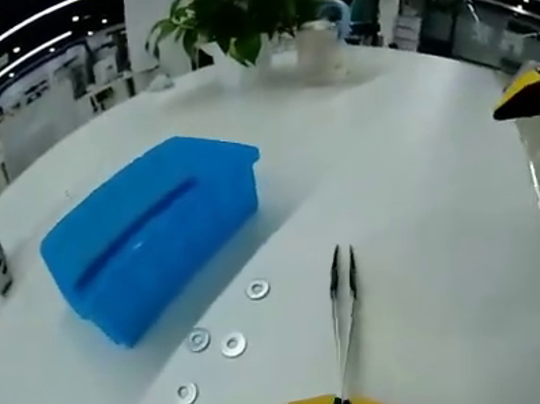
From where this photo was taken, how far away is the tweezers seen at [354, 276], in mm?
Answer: Roughly 171 mm from the viewpoint.
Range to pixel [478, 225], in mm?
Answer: It's 193 mm away.
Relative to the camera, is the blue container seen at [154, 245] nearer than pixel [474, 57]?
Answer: yes
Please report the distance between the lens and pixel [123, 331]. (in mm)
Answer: The camera is 147 mm from pixel [123, 331].
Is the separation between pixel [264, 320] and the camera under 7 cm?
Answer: no
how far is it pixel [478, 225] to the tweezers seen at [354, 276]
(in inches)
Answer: My estimate is 4.9 in.
